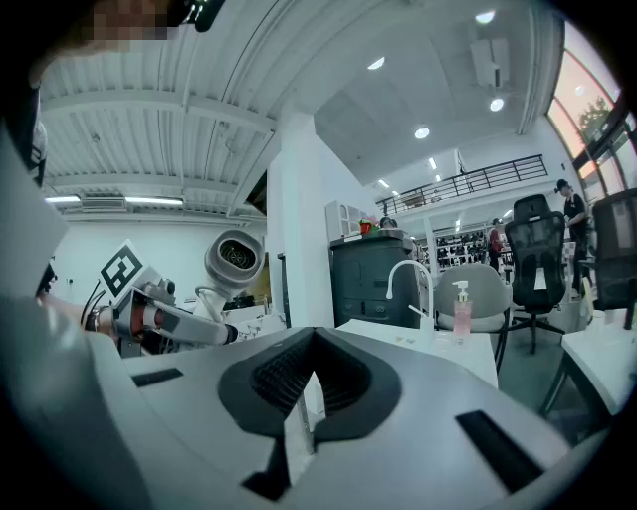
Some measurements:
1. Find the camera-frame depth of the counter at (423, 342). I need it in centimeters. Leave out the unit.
50.3
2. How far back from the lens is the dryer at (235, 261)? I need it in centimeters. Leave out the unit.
16.1
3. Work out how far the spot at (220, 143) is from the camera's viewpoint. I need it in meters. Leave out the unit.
1.650
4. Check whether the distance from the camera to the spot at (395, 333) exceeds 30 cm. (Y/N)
Y
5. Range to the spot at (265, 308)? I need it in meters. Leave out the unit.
1.265
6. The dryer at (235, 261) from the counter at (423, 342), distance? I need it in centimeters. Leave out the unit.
74.3
